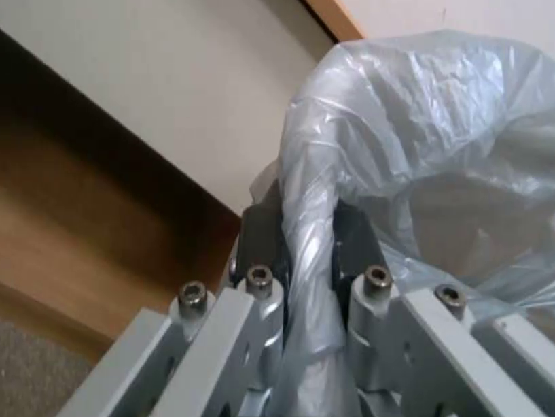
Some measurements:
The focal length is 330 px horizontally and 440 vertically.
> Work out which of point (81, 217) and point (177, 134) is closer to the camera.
point (177, 134)
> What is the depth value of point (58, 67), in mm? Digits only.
229
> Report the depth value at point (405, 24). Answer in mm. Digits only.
548
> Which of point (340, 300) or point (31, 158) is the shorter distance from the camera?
point (340, 300)
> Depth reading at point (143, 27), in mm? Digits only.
220
